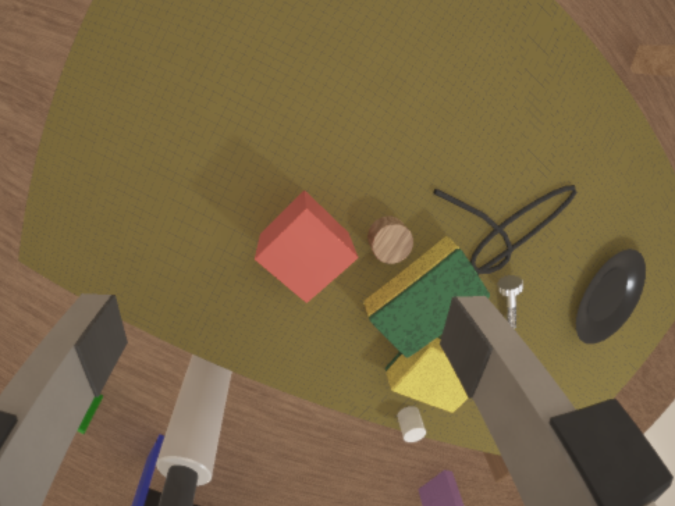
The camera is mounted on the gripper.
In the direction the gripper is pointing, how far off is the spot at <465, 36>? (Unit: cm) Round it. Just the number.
24

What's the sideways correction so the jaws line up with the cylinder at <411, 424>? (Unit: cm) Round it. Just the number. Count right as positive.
+16

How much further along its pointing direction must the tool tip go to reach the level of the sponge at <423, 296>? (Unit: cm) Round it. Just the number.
20

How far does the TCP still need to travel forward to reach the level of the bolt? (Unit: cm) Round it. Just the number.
21

